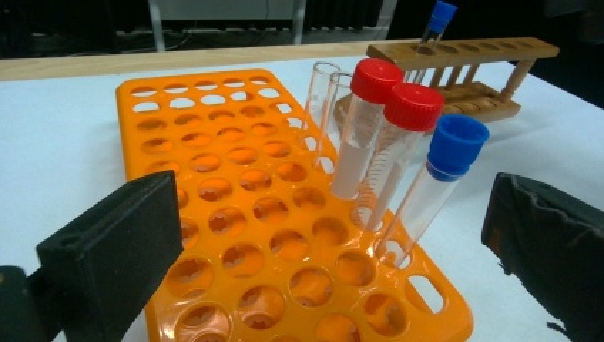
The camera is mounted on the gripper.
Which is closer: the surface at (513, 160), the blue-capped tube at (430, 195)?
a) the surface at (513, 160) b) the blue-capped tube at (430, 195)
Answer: b
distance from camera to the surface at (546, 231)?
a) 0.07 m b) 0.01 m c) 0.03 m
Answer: a
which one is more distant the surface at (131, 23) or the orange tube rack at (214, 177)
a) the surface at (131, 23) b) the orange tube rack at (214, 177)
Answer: a
